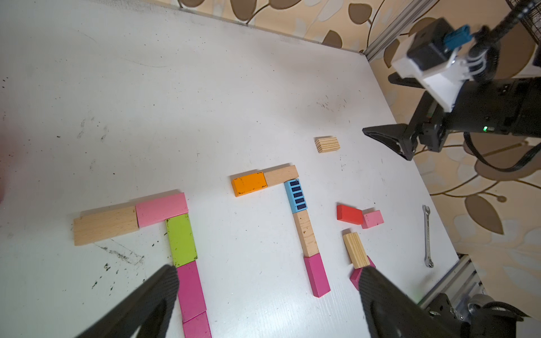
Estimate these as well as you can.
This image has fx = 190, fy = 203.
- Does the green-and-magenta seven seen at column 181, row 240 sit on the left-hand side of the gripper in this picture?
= Yes.
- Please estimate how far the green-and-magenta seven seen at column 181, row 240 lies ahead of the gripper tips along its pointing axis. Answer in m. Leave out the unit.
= 0.123
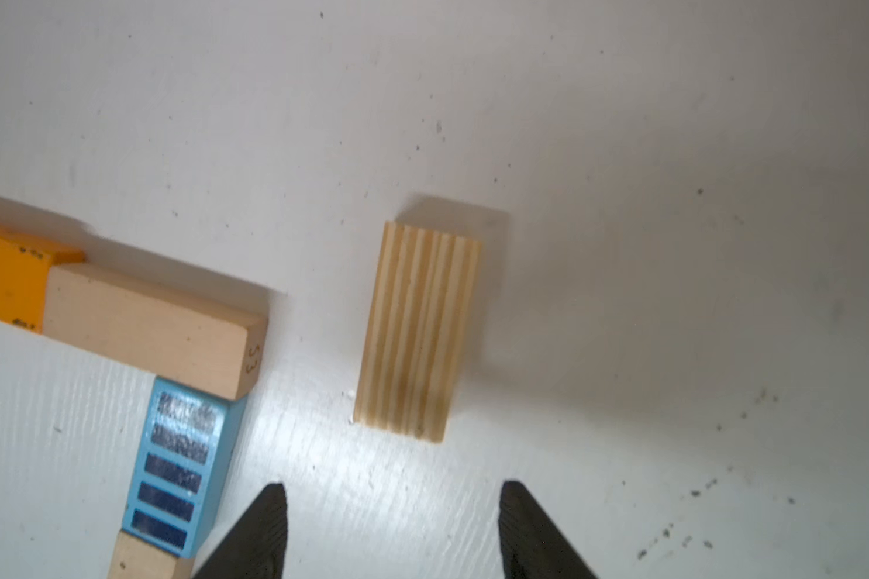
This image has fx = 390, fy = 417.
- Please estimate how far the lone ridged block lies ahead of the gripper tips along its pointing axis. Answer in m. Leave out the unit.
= 0.045
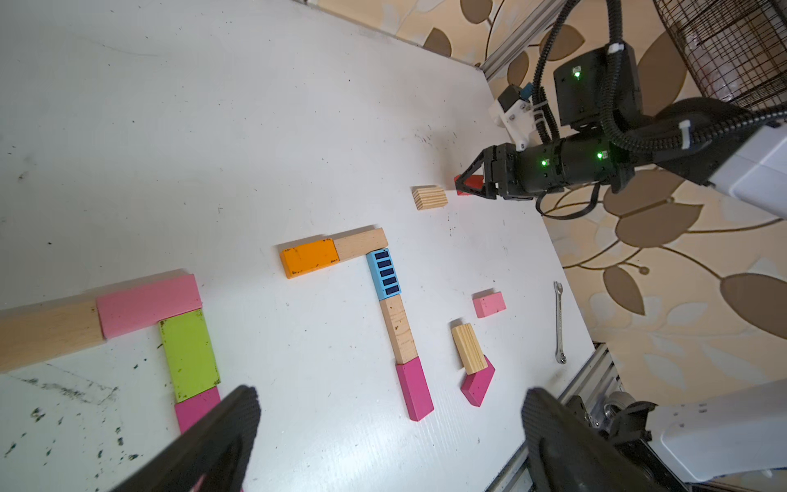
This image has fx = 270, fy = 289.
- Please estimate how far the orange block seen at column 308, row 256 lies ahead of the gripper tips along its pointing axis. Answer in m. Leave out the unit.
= 0.196
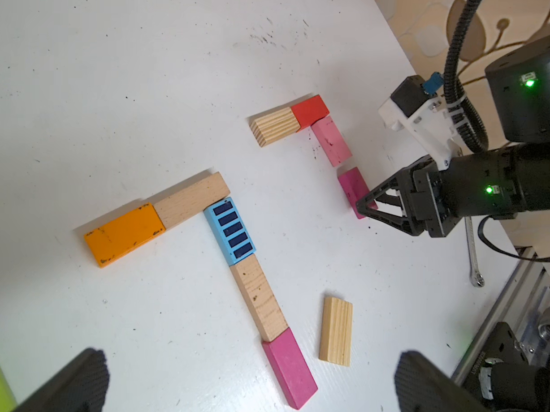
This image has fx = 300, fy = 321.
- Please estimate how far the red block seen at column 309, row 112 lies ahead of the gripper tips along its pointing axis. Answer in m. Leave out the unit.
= 0.334
